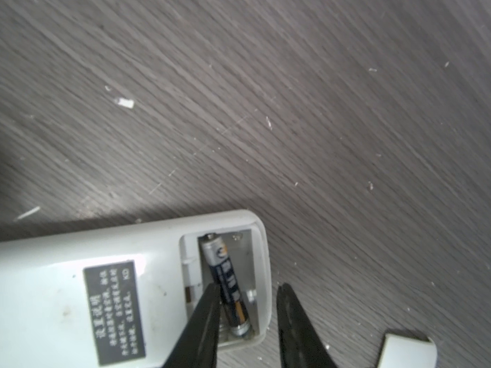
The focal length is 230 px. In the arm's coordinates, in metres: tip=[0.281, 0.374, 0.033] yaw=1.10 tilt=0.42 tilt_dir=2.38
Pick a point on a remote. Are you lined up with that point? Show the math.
Remote: pixel (38, 294)
Where the gripper would land: (245, 280)
Offset right in the picture: about -0.075 m
Offset up in the picture: about 0.007 m (as if seen from straight overhead; perspective puts the point's pixel below the landing spot)
Picture right, in the arm's axes = (cos(yaw), sin(yaw)) = (cos(1.10), sin(1.10)) = (0.454, 0.891)
Picture up, in the arm's axes = (-sin(yaw), cos(yaw)) = (-0.891, 0.454)
Move = offset right * picture right + offset up * picture up = -0.075 * (0.454, 0.891) + 0.007 * (-0.891, 0.454) = (-0.040, -0.064) m
New position = tip + move = (0.281, 0.374) + (-0.040, -0.064) = (0.241, 0.310) m
Distance to move = sqrt((-0.040)^2 + (-0.064)^2) = 0.075 m
Lined up (within 0.02 m)? 0.075 >= 0.02, so no
